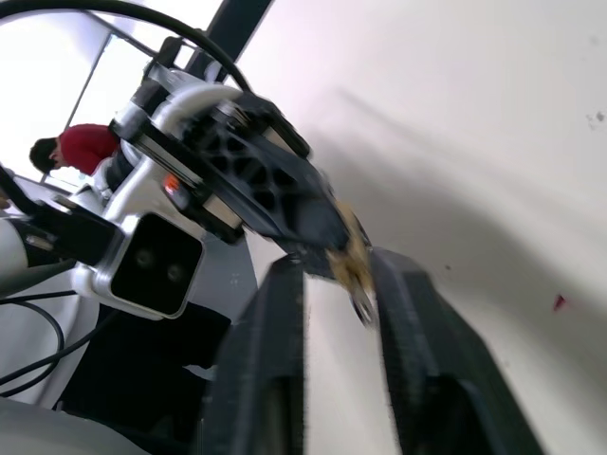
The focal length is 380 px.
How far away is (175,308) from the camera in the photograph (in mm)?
175

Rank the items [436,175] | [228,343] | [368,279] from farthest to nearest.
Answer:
[436,175] → [368,279] → [228,343]

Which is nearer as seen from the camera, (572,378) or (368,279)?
(368,279)

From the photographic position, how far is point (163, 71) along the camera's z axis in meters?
0.199

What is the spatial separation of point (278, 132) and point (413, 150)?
0.113 metres

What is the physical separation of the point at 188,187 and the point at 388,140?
153mm

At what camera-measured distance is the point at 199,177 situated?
14.3 cm

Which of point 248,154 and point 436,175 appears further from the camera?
point 436,175

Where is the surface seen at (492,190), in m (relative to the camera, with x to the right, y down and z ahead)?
(0.093, -0.018, 0.178)

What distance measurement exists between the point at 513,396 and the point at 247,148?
101 mm

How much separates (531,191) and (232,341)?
0.501 feet

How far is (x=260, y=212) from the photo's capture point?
118 millimetres

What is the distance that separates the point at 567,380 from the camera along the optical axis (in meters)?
0.129

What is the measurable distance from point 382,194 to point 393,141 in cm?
4.0

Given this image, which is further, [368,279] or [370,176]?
[370,176]

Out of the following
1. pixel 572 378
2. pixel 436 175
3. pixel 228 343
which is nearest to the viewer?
pixel 228 343

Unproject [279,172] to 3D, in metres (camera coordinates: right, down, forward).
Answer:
(-0.006, -0.017, 0.117)

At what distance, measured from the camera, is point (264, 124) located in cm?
14.9

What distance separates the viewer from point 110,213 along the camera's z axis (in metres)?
0.164

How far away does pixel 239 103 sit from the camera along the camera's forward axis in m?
0.154

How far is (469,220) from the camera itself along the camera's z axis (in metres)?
0.181

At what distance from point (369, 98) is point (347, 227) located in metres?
0.220

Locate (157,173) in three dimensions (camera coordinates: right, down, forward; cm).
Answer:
(-6.2, -2.4, 16.4)
